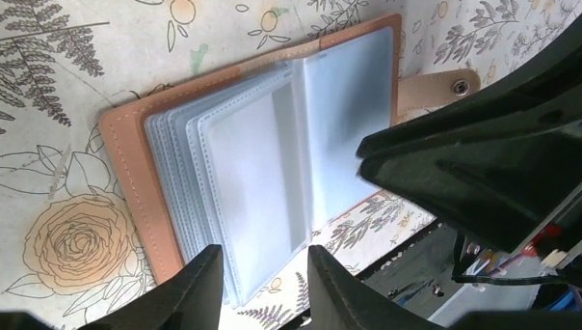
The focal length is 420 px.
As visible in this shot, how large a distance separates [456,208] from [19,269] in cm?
18.4

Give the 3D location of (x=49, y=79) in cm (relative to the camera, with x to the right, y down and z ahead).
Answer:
(-7.4, -2.6, 12.4)

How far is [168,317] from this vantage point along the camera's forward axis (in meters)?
0.077

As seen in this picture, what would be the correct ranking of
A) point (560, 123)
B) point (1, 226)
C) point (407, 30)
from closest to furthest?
point (1, 226) → point (560, 123) → point (407, 30)

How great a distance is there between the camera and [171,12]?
14.4cm

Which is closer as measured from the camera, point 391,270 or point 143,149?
point 143,149

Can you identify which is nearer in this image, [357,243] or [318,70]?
[318,70]

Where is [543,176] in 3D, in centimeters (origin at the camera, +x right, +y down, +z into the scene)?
(10.8, 0.5, 18.0)

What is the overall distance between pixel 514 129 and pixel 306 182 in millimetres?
91

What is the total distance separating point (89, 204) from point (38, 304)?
42mm

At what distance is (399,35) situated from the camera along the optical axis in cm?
23.1

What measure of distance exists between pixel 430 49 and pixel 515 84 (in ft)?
0.247

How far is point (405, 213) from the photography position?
1.024 feet

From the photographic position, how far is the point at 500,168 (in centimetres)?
18.4

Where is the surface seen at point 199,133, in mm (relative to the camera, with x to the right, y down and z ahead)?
(-32, -11, 144)

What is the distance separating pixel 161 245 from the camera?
0.166m

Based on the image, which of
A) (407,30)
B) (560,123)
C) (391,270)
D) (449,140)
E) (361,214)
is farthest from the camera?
(391,270)

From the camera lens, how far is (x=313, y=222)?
0.728ft

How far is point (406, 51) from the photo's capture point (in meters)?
0.244

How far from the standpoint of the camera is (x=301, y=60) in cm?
18.3

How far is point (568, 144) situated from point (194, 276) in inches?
6.09

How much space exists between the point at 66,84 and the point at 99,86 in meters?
0.010

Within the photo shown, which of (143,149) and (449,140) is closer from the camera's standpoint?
(143,149)
